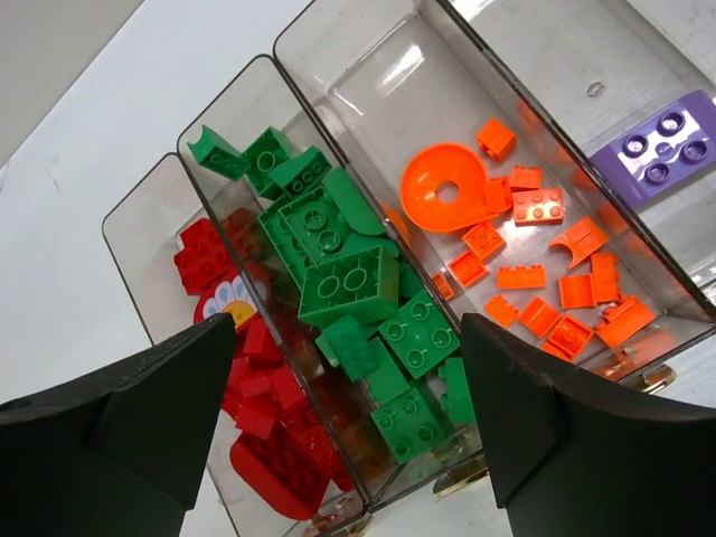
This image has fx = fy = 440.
> Quick question, how long is the small green brick at 213,151?
35 mm
> Can I get the width of the small green brick at 213,151?
19 mm
